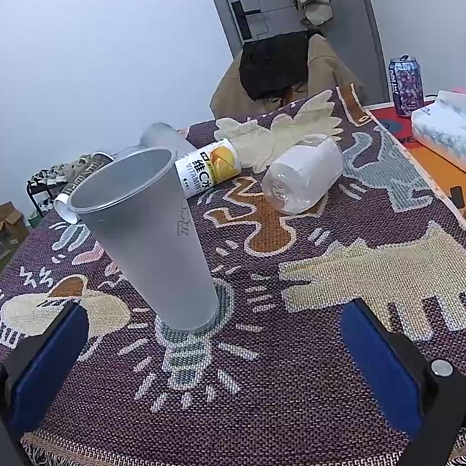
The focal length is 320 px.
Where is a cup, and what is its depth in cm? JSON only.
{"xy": [133, 206], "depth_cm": 19.4}
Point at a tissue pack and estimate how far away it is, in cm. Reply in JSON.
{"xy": [452, 126], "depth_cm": 33.5}
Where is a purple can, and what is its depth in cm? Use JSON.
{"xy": [406, 77], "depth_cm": 47.6}
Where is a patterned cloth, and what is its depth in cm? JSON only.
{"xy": [252, 421], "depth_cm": 18.7}
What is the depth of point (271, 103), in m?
1.12
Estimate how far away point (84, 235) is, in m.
0.51
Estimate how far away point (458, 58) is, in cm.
83.9
